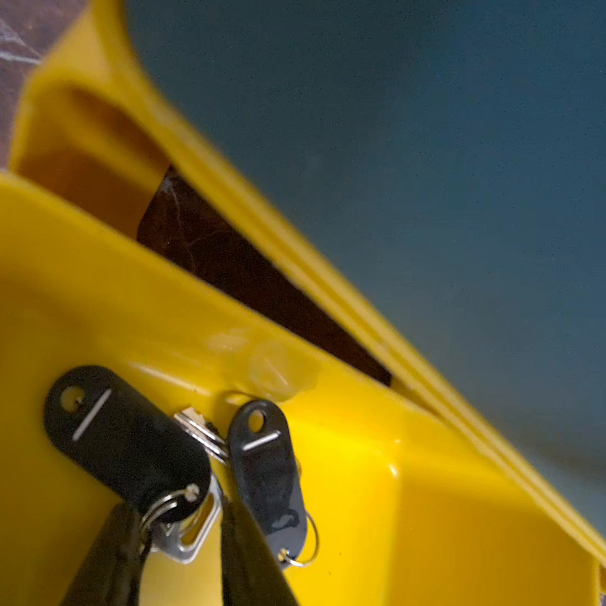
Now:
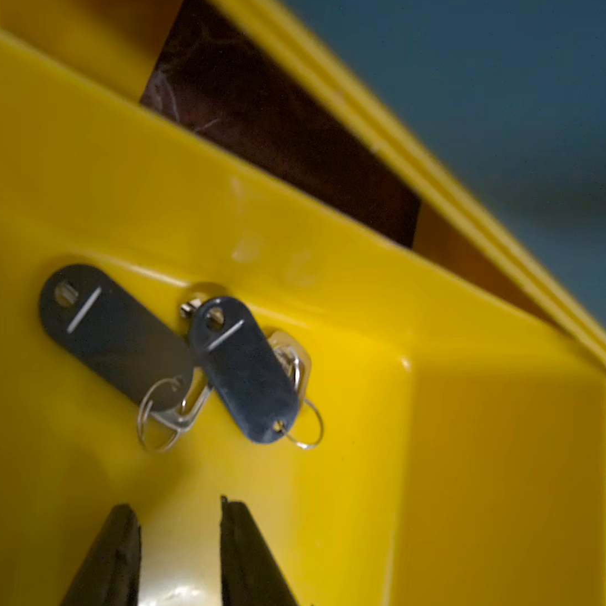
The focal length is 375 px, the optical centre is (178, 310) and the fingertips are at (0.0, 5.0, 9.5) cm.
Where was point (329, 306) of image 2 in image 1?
[324, 413]
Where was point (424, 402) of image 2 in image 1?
[410, 511]
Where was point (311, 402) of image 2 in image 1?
[310, 516]
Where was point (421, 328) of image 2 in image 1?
[409, 441]
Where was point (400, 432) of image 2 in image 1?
[388, 542]
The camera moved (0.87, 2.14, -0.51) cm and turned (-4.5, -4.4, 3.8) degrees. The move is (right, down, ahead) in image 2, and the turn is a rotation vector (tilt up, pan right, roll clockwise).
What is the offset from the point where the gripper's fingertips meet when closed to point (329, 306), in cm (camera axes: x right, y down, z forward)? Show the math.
Same point in image 1: (324, 413)
Lens distortion: small, but non-square pixels can throw off triangulation
Depth ≈ 12.3 cm
Right of the camera = (x - centre x) · depth / focal length = (329 - 178) · 12.3 / 375 = 5.0 cm
Down from the camera = (y - centre y) · depth / focal length = (306 - 310) · 12.3 / 375 = -0.1 cm
Offset = (right, down, depth) - fingertips = (5.0, -0.1, 12.3) - (0.0, 5.0, 9.5) = (5.0, -5.1, 2.8) cm
Would the fingertips close on that exact spot? no
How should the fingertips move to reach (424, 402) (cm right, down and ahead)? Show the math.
Same point in image 1: (410, 511)
Lens distortion: small, but non-square pixels can throw off triangulation
Depth ≈ 15.3 cm
Right of the camera ≈ 10.0 cm
Down from the camera ≈ 3.5 cm
Offset = (right, down, depth) - fingertips = (10.0, 3.5, 15.3) - (0.0, 5.0, 9.5) = (10.0, -1.5, 5.8) cm
Would the fingertips close on that exact spot? no
